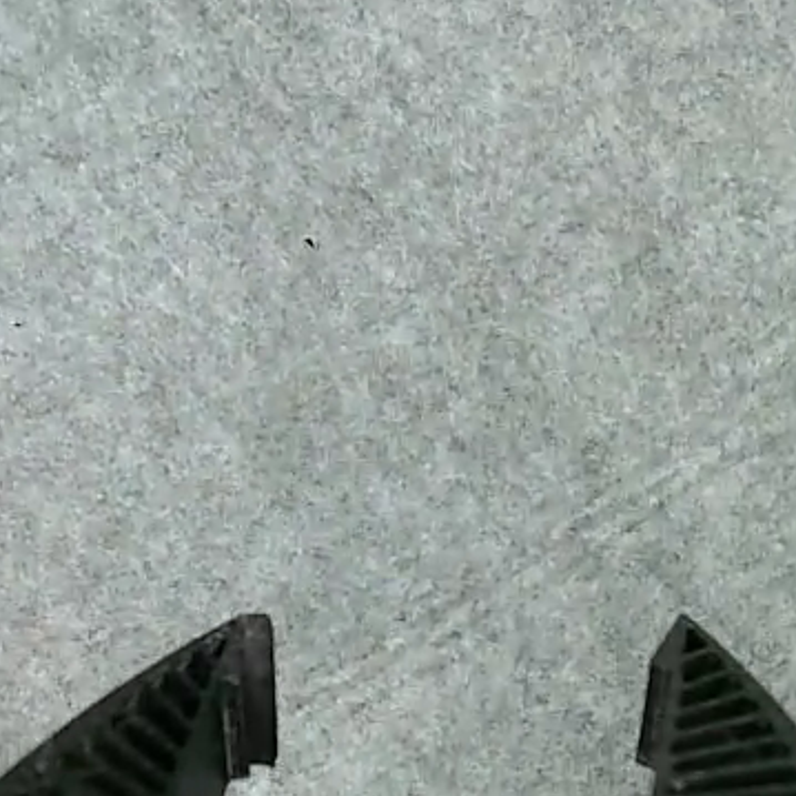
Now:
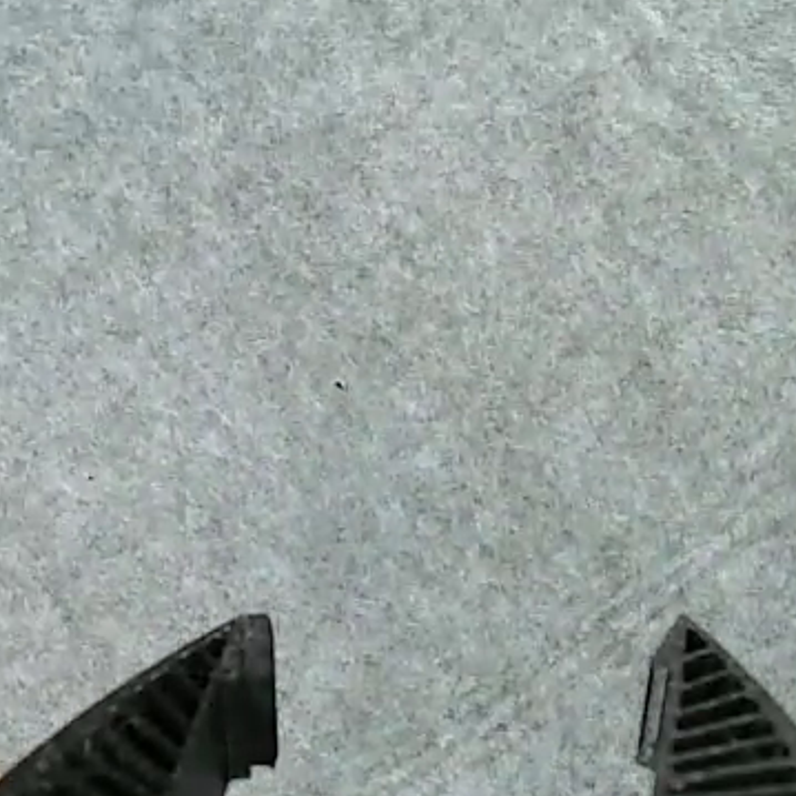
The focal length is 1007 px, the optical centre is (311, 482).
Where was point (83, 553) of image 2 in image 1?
[5, 410]
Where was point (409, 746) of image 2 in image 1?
[354, 647]
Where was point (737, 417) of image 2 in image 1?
[745, 319]
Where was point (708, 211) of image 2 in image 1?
[745, 77]
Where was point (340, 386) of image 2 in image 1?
[310, 244]
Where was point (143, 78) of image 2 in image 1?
out of view
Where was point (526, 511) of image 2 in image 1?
[505, 403]
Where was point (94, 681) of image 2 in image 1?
[13, 555]
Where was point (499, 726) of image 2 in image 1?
[454, 633]
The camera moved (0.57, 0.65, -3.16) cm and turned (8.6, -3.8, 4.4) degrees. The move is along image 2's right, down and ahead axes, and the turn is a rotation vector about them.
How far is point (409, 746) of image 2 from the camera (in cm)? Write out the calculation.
In image 1: (354, 647)
Lens distortion: small
With the camera's turn undone = (354, 647) rotated by (-8.6, 3.8, -4.4) degrees = (443, 802)
Parallax in y = 802 − 746 = 56 px
Pixels from centre = 802 − 482 = 320 px
Depth = (focal length × move down − pixels from centre × move ahead) / parallax = (1007 × 0.65 − 320 × (-3.16)) / 56 = (654.55 − (-1011.2)) / 56 = 1665.75 / 56 = 29.7 cm
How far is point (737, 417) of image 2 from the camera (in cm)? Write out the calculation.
In image 1: (745, 319)
Lens distortion: small
With the camera's turn undone = (745, 319) rotated by (-8.6, 3.8, -4.4) degrees = (811, 433)
Parallax in x = 811 − 737 = 74 px
Pixels from centre = 811 − 311 = 500 px
Depth = (focal length × move right − pixels from centre × move ahead) / parallax = (1007 × 0.57 − 500 × (-3.16)) / 74 = (573.99 − (-1580)) / 74 = 2153.99 / 74 = 29.1 cm
